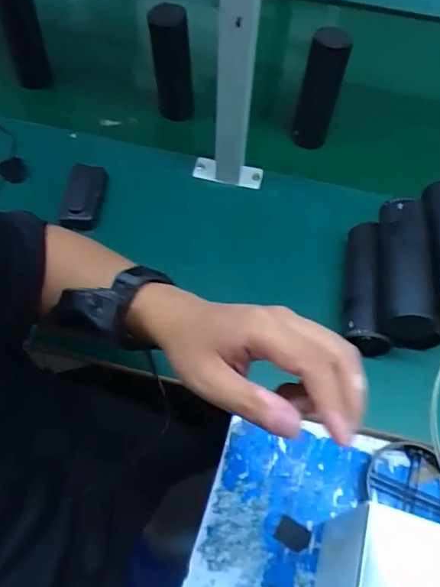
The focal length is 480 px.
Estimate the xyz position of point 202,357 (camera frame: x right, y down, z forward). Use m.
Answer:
(-0.011, 0.040, 0.304)

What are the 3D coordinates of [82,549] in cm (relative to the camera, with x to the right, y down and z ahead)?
(-14.1, 26.2, 50.2)

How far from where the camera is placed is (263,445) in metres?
0.536

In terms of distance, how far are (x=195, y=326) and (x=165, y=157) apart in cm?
45.1

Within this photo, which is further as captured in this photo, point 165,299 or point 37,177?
point 37,177

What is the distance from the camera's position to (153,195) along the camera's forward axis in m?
0.674

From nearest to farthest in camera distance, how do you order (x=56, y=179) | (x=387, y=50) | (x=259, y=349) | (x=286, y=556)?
(x=259, y=349), (x=286, y=556), (x=56, y=179), (x=387, y=50)

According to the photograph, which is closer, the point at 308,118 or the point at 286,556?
the point at 286,556

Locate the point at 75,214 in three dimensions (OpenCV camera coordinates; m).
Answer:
(-0.192, -0.105, 0.638)

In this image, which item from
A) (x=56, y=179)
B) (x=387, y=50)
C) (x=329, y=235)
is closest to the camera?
(x=329, y=235)

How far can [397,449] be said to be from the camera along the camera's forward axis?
0.538 metres

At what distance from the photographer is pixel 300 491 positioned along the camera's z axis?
51.7cm

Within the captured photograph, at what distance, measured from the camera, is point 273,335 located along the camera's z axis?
0.282m

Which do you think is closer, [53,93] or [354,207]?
[354,207]

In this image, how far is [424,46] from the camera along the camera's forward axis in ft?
3.336

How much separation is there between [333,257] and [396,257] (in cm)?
10.0

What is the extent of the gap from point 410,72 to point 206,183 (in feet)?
2.290

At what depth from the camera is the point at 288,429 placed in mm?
282

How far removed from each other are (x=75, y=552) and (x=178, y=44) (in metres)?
0.622

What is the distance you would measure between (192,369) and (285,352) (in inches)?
2.53

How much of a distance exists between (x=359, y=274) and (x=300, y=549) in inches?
12.12

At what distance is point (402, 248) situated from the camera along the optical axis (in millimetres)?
543

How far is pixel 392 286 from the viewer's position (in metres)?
0.534
